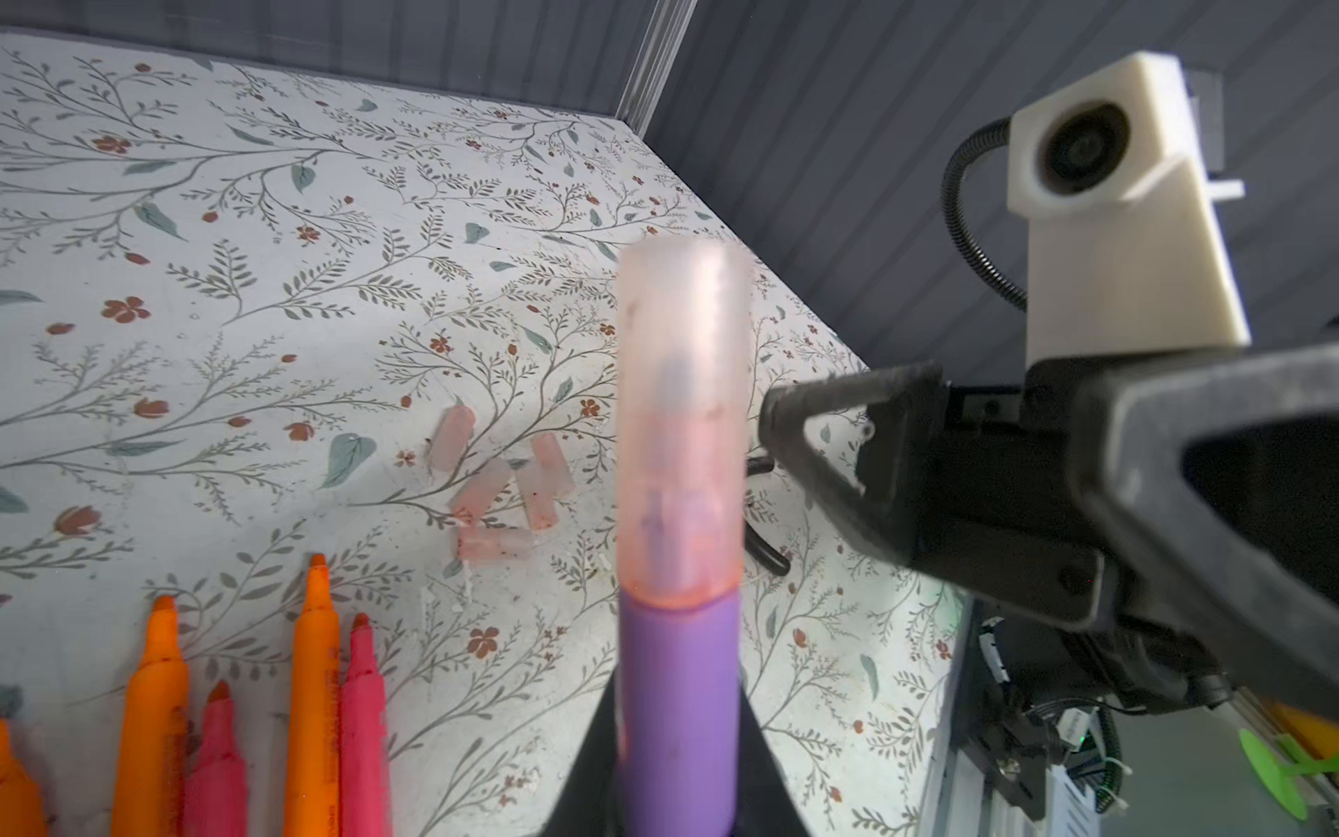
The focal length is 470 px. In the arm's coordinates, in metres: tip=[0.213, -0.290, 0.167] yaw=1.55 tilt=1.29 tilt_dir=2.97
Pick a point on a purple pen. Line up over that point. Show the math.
Purple pen: pixel (694, 695)
Spot straight below the gripper: (503, 801)
Offset right in the image ≈ -0.021 m (measured parallel to the ground, though from here the point appears right of the landing spot)
Offset up in the image ≈ -0.017 m (measured parallel to the ground, though from here the point appears above the landing spot)
Image right, in the arm's axes = (cos(yaw), sin(yaw)) = (cos(1.55), sin(1.55)) = (0.021, 1.000)
Image up, in the arm's axes = (-sin(yaw), cos(yaw)) = (-1.000, 0.021)
Move = offset right × image right + offset up × image up = -0.021 × (0.021, 1.000) + (-0.017) × (-1.000, 0.021) = (0.017, -0.021) m
Target = tip + move = (0.213, -0.290) + (0.017, -0.021) = (0.230, -0.311) m
Length of the move = √(0.017² + (-0.021)²) = 0.027 m
Lined up to begin with (within 0.02 m)? 0.027 ≥ 0.02, so no
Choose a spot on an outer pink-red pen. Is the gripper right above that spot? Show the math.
Outer pink-red pen: pixel (365, 774)
Spot straight below the gripper: (503, 801)
Offset right in the image ≈ -0.052 m
Offset up in the image ≈ 0.003 m
Image right, in the arm's axes = (cos(yaw), sin(yaw)) = (cos(1.55), sin(1.55)) = (0.021, 1.000)
Image up, in the arm's axes = (-sin(yaw), cos(yaw)) = (-1.000, 0.021)
Move = offset right × image right + offset up × image up = -0.052 × (0.021, 1.000) + 0.003 × (-1.000, 0.021) = (-0.004, -0.052) m
Target = tip + move = (0.213, -0.290) + (-0.004, -0.052) = (0.209, -0.342) m
Length of the move = √((-0.004)² + (-0.052)²) = 0.052 m
Lined up (within 0.02 m)? 0.052 ≥ 0.02, so no
